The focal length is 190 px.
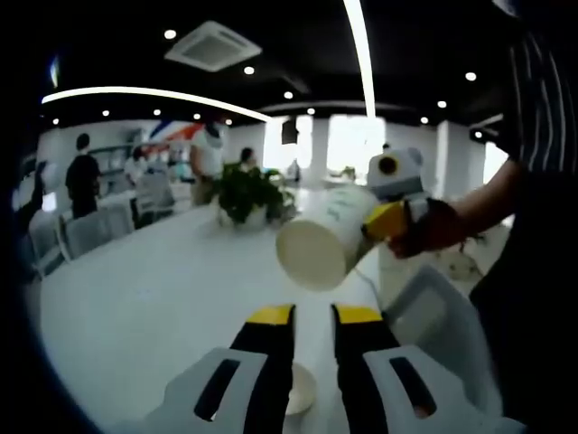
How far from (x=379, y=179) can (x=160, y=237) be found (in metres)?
0.946

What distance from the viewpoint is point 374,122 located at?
461.4cm

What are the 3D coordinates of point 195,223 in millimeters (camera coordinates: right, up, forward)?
(-620, -5, 921)

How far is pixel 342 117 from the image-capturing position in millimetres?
4811

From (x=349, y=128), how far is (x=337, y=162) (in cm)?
103.5

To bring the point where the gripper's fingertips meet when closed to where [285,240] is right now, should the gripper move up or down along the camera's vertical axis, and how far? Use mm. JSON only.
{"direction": "up", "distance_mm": 39}

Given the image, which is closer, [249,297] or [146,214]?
[249,297]

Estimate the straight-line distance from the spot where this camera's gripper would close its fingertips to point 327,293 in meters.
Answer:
0.377

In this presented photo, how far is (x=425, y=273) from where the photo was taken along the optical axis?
1.126 ft

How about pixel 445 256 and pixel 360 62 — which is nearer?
pixel 360 62

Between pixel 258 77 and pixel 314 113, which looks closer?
pixel 258 77

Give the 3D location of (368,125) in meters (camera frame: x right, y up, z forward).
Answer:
(1.630, 2.697, 4.668)

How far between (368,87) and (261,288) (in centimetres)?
380.9

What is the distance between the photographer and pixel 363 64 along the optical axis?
79.93 inches

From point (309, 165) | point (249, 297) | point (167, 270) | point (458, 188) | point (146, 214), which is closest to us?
point (249, 297)

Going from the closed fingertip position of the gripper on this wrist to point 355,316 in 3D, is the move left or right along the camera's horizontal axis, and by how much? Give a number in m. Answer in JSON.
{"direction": "right", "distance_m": 0.027}

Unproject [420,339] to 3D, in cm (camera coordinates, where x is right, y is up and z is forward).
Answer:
(20.6, -21.6, 26.5)

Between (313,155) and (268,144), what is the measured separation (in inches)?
58.62

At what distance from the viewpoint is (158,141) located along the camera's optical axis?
3.555 meters

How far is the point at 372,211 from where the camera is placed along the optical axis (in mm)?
156

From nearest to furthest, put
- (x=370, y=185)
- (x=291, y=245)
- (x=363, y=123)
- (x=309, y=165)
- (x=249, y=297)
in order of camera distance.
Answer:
1. (x=291, y=245)
2. (x=370, y=185)
3. (x=249, y=297)
4. (x=363, y=123)
5. (x=309, y=165)

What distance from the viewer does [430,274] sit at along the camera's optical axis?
1.078ft

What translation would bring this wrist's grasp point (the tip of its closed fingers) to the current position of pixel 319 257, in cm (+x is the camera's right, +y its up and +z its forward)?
(0.9, 2.8, 0.1)

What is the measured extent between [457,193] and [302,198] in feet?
13.893

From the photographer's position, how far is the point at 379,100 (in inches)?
146.74

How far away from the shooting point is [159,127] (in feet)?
11.423

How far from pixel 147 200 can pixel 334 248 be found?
274.4 centimetres
